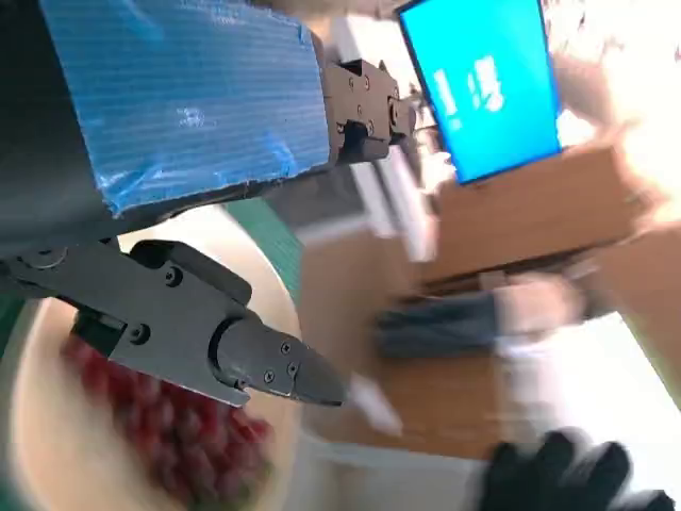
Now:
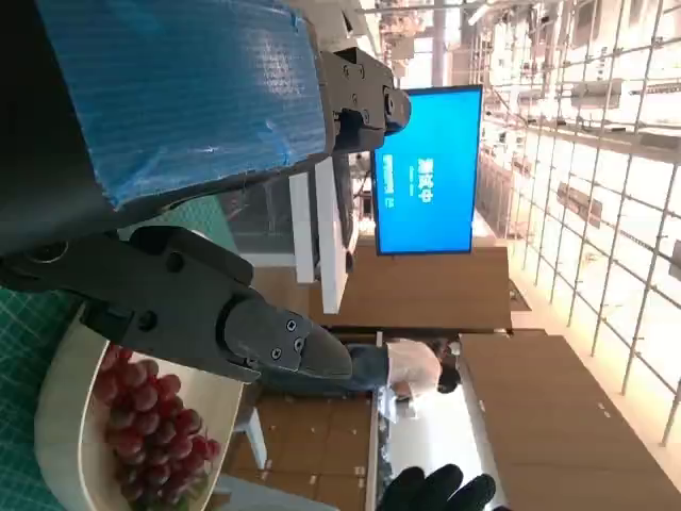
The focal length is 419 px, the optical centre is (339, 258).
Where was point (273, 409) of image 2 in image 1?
[394, 370]
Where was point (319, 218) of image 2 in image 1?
[382, 164]
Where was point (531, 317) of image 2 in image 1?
[665, 216]
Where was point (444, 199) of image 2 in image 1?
[518, 100]
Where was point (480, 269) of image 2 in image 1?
[587, 177]
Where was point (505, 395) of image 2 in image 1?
[650, 309]
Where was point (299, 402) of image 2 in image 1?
[418, 360]
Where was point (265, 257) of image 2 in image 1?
[341, 221]
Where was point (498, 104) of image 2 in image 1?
out of view
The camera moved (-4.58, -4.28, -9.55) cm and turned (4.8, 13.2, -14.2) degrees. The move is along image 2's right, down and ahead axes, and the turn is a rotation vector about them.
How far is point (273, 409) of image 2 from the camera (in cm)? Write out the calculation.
In image 1: (394, 370)
Lens distortion: small
Without the rotation = (394, 370) rotated by (-4.8, -13.2, 14.2) degrees = (264, 407)
Shift in x = 264 - 273 = -9 px, too small to triangulate
Depth by eye ≈ 271.1 cm
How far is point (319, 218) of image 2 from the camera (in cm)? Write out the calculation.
In image 1: (382, 164)
Lens distortion: small
Without the rotation = (382, 164) rotated by (-4.8, -13.2, 14.2) degrees = (303, 202)
Shift in x = 303 - 319 = -16 px
Pixels from centre = 303 - 339 = -36 px
Depth = (focal length * move right - pixels from centre * move ahead) / shift = (419 * (-4.58) - (-36) * (-9.55)) / (-16) = (-1919.02 - 343.8) / (-16) = -2262.82 / (-16) = 141.4 cm
